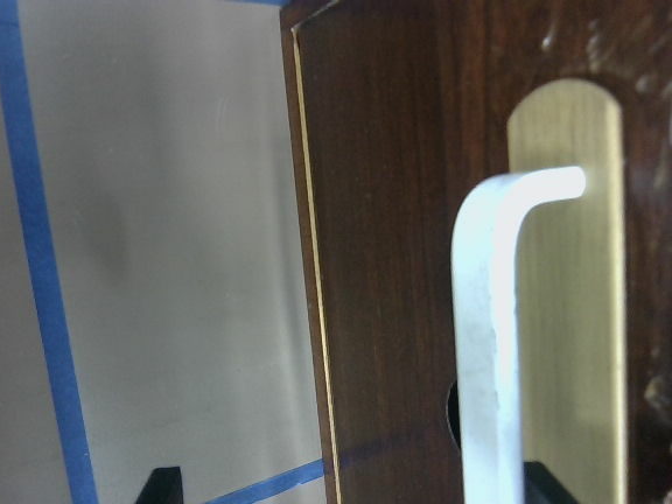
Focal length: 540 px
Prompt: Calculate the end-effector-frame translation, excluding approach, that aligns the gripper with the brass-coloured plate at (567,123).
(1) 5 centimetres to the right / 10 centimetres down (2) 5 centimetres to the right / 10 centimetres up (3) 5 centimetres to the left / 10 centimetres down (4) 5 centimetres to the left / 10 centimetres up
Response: (2)

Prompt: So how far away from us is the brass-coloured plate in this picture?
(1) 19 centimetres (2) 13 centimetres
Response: (2)

